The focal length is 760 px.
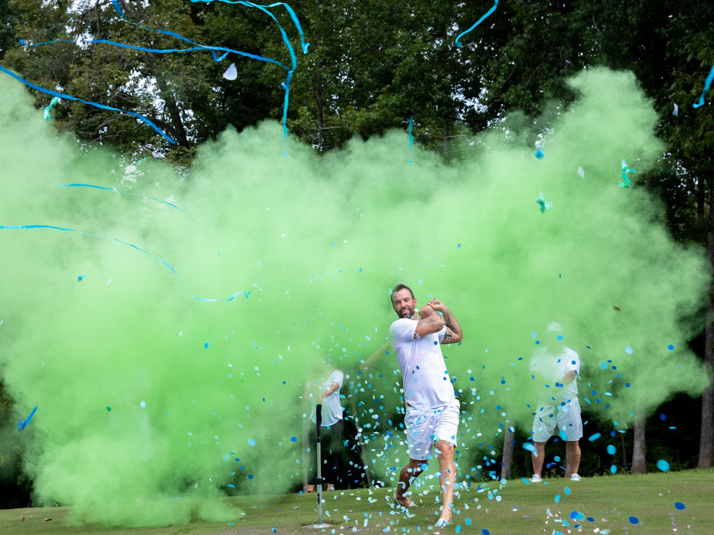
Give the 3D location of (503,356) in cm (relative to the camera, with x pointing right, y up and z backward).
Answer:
(144, -88, -742)

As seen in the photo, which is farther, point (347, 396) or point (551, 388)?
point (347, 396)

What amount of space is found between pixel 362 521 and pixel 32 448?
3.30 m

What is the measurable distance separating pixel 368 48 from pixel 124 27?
5.05m

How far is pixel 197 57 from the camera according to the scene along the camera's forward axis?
15.9 metres

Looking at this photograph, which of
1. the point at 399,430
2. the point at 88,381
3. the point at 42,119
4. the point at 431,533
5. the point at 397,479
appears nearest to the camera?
the point at 431,533

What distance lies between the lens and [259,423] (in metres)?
6.67

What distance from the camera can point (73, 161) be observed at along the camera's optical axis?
32.1ft

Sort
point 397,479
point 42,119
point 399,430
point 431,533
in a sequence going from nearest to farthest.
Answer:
point 431,533 < point 397,479 < point 42,119 < point 399,430

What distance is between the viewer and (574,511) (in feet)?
16.1

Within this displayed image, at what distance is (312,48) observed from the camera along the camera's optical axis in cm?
1466

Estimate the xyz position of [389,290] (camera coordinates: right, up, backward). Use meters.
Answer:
(0.31, -0.23, -7.36)

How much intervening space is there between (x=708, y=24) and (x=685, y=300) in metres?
4.94

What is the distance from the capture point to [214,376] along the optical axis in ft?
21.0

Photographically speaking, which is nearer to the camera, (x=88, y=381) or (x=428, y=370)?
(x=428, y=370)

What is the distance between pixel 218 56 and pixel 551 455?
1302cm

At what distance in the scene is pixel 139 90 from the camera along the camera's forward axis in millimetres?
15073

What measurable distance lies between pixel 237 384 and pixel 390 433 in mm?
3536

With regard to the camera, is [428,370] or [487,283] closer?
[428,370]

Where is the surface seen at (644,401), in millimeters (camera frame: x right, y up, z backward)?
(3883, -1815, -10207)

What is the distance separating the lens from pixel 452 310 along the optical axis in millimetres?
7296

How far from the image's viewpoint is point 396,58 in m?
14.8

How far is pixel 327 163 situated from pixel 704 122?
549 centimetres
